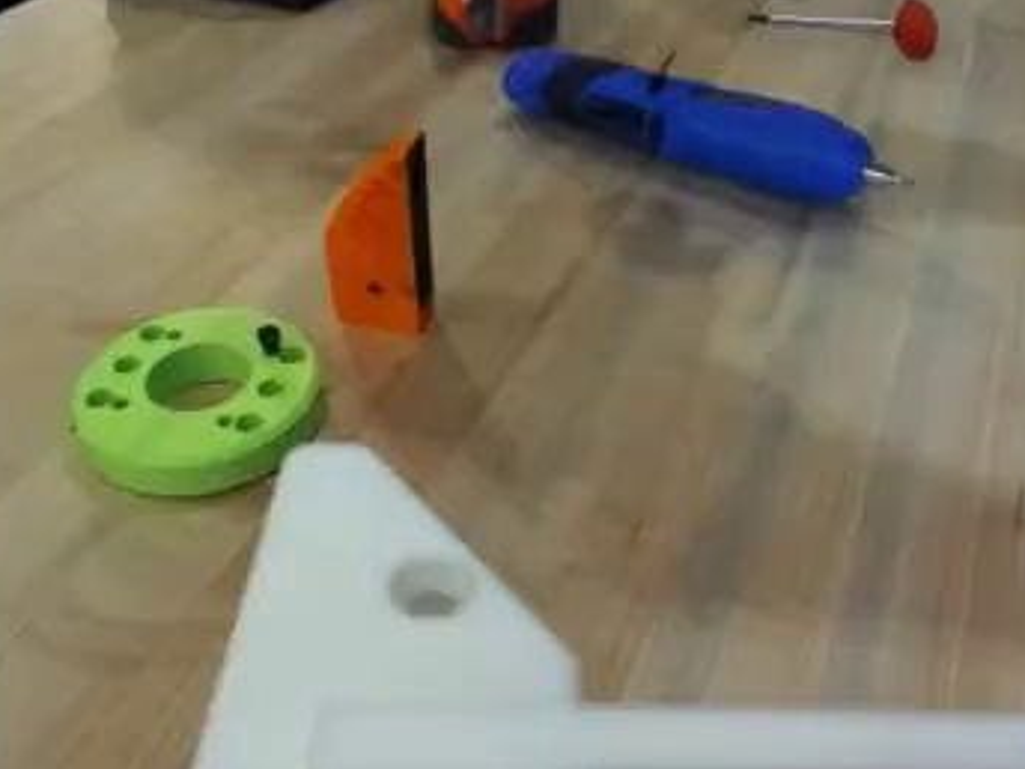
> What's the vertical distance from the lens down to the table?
The lens's height over the table is 0.287 m.
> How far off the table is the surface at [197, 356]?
The surface at [197, 356] is 0.016 m above the table.
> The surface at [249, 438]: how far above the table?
Relative to the table, the height of the surface at [249, 438] is 0.020 m.
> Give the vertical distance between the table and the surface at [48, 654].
The surface at [48, 654] is 0.000 m above the table.
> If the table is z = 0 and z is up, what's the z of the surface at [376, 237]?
The surface at [376, 237] is 0.046 m above the table.
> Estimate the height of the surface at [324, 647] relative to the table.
Relative to the table, the height of the surface at [324, 647] is 0.201 m.
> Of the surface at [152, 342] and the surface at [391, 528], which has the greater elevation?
Of the surface at [152, 342] and the surface at [391, 528], the surface at [391, 528] is higher.
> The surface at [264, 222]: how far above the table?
Measured up from the table, the surface at [264, 222] is at 0.000 m.
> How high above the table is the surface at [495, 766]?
Measured up from the table, the surface at [495, 766] is at 0.212 m.
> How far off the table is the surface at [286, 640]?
Relative to the table, the height of the surface at [286, 640] is 0.201 m.
